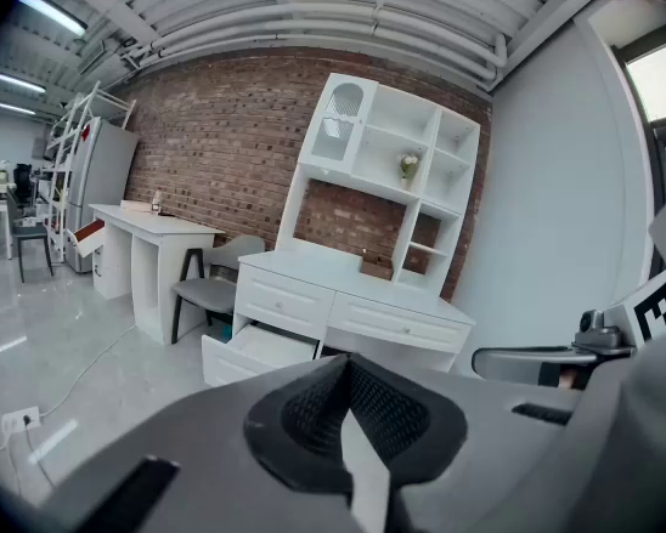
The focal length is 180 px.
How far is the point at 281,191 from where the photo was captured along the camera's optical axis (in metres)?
1.272

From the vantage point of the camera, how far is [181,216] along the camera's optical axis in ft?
4.448

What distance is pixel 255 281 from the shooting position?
26.98 inches

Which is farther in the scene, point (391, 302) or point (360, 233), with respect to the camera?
point (360, 233)

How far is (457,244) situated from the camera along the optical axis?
1.275 meters

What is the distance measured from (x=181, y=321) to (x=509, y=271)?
2136 mm

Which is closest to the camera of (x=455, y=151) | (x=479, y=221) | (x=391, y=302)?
(x=391, y=302)

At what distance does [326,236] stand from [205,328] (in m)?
1.180

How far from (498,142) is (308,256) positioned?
1763mm

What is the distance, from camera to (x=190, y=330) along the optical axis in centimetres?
115.1

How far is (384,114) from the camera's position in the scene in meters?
1.045

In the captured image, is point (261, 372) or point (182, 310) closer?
point (261, 372)

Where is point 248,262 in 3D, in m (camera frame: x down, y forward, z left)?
(-0.014, 0.678, 0.325)

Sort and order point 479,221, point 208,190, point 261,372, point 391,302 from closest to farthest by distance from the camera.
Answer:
point 261,372
point 391,302
point 479,221
point 208,190

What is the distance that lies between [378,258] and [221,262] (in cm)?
107.9

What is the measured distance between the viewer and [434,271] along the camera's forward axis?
3.538 feet

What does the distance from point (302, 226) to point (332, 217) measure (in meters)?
0.226

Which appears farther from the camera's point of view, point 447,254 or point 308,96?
point 308,96

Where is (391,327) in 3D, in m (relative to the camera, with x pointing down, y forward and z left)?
(0.238, 0.673, -0.227)

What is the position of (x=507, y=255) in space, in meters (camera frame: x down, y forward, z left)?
(-0.067, 0.866, -1.076)

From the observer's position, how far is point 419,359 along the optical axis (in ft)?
3.186

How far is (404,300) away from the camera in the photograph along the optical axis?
0.762 meters

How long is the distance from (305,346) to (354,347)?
0.687 meters
